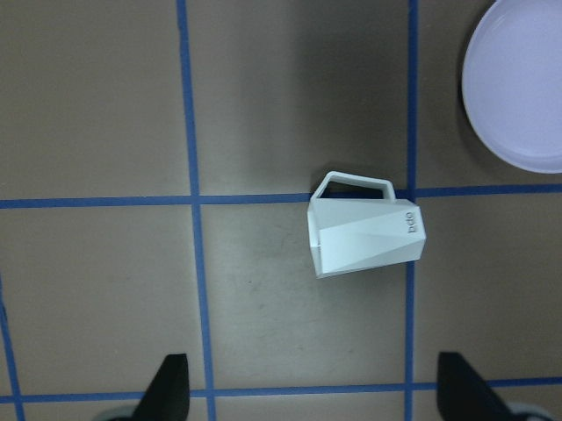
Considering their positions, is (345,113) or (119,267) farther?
(119,267)

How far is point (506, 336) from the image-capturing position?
1.590 feet

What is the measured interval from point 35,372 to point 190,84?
0.391 metres

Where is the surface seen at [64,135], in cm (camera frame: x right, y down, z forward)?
(-23.8, -8.1, 43.9)

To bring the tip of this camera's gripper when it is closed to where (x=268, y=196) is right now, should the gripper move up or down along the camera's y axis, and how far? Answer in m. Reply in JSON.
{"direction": "up", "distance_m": 0.073}

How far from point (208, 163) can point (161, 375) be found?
0.338 meters

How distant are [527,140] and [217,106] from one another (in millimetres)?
336

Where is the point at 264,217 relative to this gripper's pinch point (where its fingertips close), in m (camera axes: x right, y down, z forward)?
(-0.034, -0.049, 0.296)

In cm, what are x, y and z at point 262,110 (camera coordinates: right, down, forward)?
(-2.4, -10.7, 43.6)

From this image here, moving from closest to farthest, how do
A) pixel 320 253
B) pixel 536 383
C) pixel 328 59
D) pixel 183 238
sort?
pixel 320 253, pixel 328 59, pixel 183 238, pixel 536 383

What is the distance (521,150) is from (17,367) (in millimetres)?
633

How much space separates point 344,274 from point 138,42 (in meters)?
0.337

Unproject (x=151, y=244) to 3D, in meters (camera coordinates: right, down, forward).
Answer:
(-0.151, 0.039, 0.461)

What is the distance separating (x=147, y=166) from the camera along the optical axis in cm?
44.5

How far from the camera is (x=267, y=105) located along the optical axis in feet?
1.428

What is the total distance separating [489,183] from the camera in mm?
452

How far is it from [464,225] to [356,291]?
143 mm

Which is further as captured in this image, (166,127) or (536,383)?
(536,383)

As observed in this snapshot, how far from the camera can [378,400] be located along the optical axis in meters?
0.497

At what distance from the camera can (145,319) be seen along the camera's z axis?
1.567ft

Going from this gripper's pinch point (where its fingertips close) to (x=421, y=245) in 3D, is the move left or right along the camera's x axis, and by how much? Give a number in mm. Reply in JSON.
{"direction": "right", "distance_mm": 123}

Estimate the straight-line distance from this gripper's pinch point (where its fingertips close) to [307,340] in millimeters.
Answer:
338

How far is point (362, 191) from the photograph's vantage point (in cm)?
45.3

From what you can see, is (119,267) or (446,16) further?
(119,267)

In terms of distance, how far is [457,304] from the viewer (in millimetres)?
477

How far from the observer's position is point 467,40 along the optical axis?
424mm

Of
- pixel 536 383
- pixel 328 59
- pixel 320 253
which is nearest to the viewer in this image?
pixel 320 253
